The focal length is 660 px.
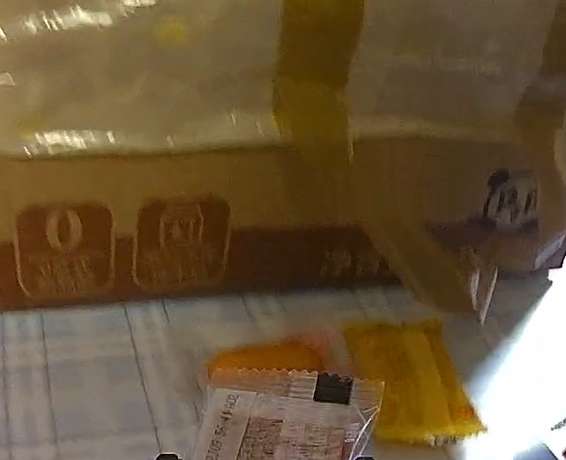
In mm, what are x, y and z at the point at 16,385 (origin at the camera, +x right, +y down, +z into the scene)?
(-104, 59, 236)

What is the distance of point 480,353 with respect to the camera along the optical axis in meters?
0.30

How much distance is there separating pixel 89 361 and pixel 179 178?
0.275 ft

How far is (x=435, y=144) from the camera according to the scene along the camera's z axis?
26.3 centimetres

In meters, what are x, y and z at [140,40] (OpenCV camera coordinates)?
(-0.044, -0.061, 0.200)

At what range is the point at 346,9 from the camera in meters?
0.21

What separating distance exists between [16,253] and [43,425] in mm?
66

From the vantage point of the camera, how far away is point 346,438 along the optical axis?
146 millimetres

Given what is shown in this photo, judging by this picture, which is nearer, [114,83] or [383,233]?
[114,83]

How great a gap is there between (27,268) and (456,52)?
7.23 inches

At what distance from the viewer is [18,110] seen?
7.94 inches

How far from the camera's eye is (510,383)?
29.2 cm

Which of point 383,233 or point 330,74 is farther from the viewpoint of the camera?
point 383,233

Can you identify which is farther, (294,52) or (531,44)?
(531,44)

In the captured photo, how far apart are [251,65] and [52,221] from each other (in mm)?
92

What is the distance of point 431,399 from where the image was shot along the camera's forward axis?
0.847 feet

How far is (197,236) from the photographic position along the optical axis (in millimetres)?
257

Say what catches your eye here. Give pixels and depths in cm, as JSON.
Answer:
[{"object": "box", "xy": [274, 10], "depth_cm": 20.7}]
